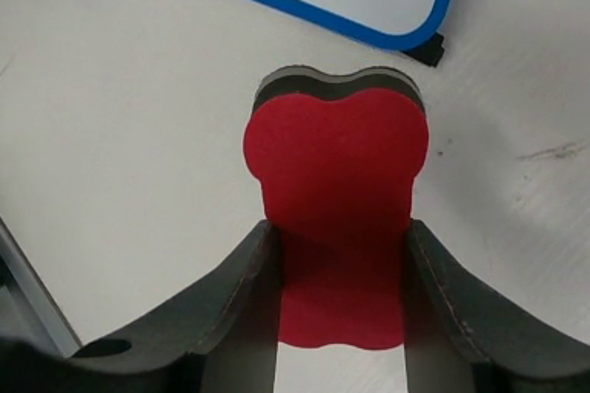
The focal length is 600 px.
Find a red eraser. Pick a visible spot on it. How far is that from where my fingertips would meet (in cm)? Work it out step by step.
Where the fingertips would meet: pixel (333, 228), depth ≈ 14.9 cm
Red eraser: pixel (335, 154), depth ≈ 13.0 cm
Forward = object depth - fingertip depth = 13.0 - 14.9 = -1.9 cm
Right of the fingertips ≈ 0.1 cm
Down from the fingertips ≈ -1.8 cm
Straight-line distance = √(forward² + right² + down²) = √((-1.9)² + 0.1² + (-1.8)²) = 2.6 cm
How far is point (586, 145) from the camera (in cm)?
23.0
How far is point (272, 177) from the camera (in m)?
0.135
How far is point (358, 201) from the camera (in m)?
0.134
